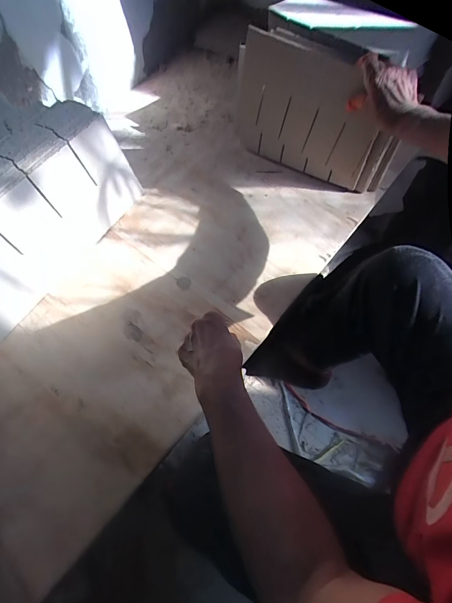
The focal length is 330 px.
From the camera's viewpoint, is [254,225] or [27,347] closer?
[27,347]

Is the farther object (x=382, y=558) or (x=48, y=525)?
(x=48, y=525)

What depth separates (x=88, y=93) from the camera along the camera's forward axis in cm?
86.4

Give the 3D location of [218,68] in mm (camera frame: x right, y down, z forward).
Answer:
(-22, -655, 933)

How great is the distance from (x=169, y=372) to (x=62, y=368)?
17.7 cm

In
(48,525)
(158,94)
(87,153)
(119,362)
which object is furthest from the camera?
(158,94)

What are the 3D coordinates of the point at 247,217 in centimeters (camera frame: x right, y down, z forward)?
(4.4, -17.0, 67.5)

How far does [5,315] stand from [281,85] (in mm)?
649

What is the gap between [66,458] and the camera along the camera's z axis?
468mm

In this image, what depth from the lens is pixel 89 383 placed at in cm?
52.9

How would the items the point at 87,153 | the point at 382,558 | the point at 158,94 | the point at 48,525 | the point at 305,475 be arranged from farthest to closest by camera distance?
the point at 158,94 → the point at 87,153 → the point at 48,525 → the point at 305,475 → the point at 382,558

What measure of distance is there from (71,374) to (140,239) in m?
0.30

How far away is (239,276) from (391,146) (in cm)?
36.0

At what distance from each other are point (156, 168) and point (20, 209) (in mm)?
349

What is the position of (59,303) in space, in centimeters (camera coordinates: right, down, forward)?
(-30.6, 0.4, 61.0)

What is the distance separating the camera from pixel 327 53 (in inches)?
22.13

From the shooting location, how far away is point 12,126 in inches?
24.11

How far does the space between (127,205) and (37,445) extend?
48.0cm

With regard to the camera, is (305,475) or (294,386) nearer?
(305,475)

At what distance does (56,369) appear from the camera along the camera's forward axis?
542 mm

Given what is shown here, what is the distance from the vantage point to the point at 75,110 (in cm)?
62.1

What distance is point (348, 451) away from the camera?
75.6 centimetres

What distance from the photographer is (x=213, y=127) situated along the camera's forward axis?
2.779 feet
